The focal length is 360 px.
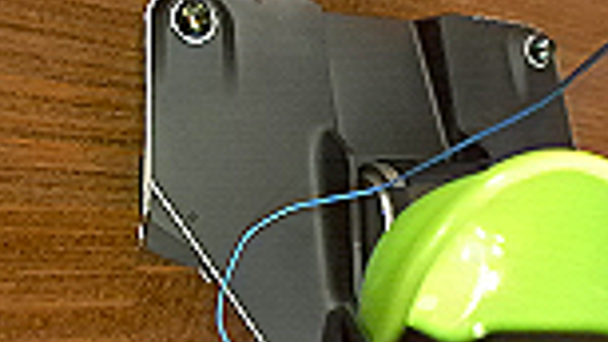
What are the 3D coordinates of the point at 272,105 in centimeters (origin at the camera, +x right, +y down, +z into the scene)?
(-3.9, -8.0, 43.9)

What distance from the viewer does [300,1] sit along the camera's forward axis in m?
0.48

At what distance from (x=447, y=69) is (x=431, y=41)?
56 mm

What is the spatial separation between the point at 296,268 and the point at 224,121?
0.614 feet

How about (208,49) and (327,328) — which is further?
(208,49)

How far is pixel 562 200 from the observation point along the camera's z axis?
5.29 inches

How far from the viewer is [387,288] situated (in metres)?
0.12

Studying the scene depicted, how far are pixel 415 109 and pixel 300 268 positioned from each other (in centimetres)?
29.7

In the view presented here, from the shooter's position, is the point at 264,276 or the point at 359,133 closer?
the point at 264,276

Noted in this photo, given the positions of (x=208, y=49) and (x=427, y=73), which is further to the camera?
(x=427, y=73)

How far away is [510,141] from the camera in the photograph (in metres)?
0.55

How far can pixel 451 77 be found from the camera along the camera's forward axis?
53.6cm

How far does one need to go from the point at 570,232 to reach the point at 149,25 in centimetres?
42.9

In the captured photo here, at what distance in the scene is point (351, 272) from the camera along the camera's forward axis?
39.9 cm

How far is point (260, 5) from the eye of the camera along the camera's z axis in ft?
1.51

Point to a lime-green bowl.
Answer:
(498, 248)

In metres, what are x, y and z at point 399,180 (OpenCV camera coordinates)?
(0.094, 0.010, 0.360)

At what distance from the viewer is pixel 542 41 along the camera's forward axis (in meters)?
0.58
